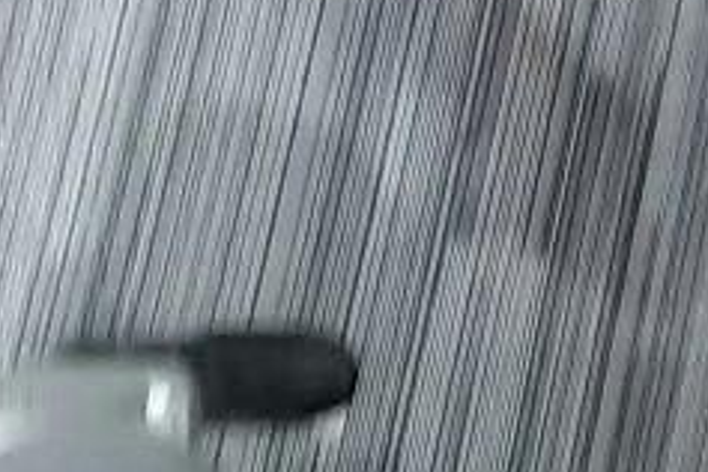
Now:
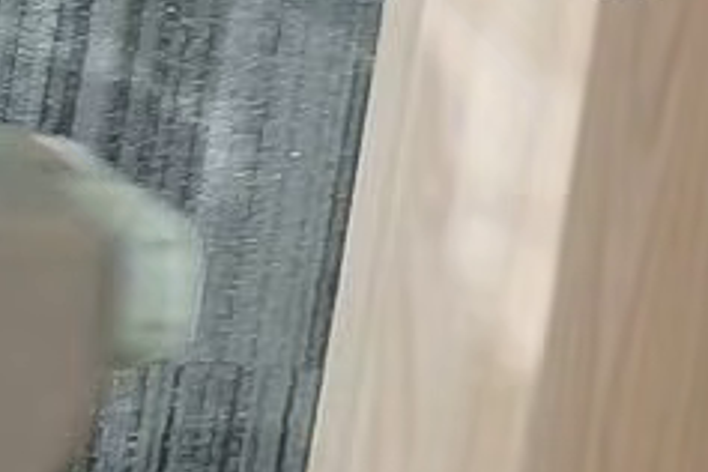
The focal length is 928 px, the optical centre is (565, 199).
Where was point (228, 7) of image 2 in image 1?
[683, 382]
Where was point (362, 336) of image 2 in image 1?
out of view
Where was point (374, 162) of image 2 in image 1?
out of view
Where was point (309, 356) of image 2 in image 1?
out of view
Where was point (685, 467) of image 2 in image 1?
out of view
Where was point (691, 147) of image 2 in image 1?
out of view
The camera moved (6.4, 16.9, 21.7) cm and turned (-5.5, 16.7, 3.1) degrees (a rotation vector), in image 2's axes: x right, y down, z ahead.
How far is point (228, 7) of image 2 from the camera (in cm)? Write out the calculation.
Same point in image 1: (683, 382)
Lens distortion: small
With the camera's turn undone = (683, 382) rotated by (5.5, -16.7, -3.1) degrees = (418, 292)
Disparity in y = 292 - 7 = 285 px
Pixels from centre = 292 - 199 = 93 px
Depth = (focal length * move down - pixels from centre * move ahead) / disparity = (928 * 16.9 - 93 * 21.7) / 285 = (15683.2 - 2018.1) / 285 = 13665.1 / 285 = 47.9 cm
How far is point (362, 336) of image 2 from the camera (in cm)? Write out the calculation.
Same point in image 1: out of view, so can't triangulate
Depth by eye ~ 48.3 cm
